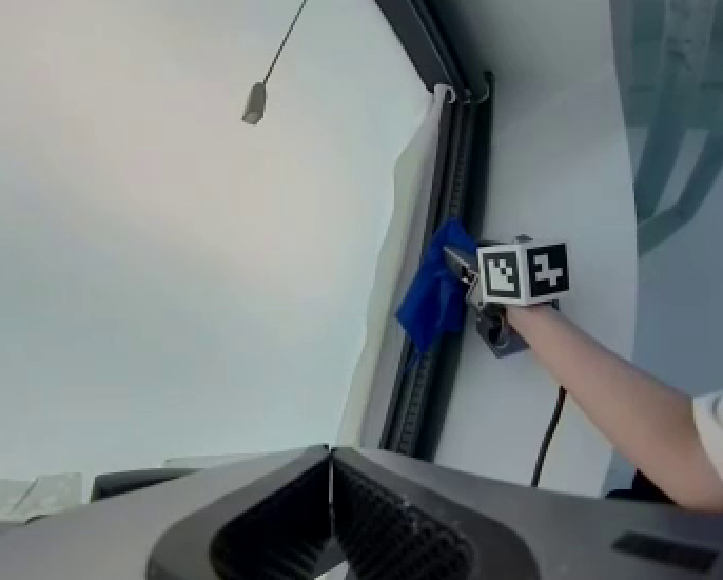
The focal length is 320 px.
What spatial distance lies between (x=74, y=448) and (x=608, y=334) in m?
0.625

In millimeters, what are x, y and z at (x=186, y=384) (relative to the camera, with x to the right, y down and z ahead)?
(-151, 84, 247)

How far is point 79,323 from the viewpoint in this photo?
172mm

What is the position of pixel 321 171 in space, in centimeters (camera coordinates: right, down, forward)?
(-4.6, -14.1, 36.2)

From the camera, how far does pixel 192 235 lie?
0.241m

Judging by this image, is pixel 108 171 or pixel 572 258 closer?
pixel 108 171

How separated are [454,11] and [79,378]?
2.274 feet

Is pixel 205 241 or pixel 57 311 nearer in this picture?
pixel 57 311

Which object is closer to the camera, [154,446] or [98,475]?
[98,475]

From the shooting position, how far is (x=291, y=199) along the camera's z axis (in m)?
0.329

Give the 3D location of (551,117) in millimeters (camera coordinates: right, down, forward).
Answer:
(375, -333, 535)

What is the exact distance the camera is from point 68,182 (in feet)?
0.511

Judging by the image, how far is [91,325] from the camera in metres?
0.179

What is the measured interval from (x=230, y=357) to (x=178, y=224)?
0.436 ft

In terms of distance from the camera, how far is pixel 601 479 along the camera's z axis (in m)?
0.355

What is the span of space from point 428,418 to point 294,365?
257 mm

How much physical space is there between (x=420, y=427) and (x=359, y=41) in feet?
1.926

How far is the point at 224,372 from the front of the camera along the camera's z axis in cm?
27.9

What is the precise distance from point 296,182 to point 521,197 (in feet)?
1.350

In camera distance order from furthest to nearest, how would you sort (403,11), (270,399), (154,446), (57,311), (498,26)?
(498,26)
(403,11)
(270,399)
(154,446)
(57,311)

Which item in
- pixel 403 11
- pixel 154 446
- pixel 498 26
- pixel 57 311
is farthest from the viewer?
pixel 498 26

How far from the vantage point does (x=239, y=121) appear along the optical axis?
0.262 meters

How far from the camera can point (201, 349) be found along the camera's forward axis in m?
0.257
